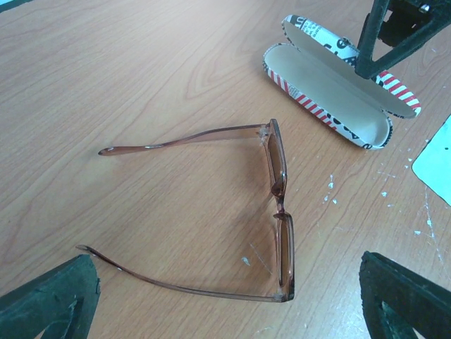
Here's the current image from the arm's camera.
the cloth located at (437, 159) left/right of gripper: Right.
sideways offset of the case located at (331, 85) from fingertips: Right: 11.4 cm.
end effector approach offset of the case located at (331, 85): 24.1 cm.
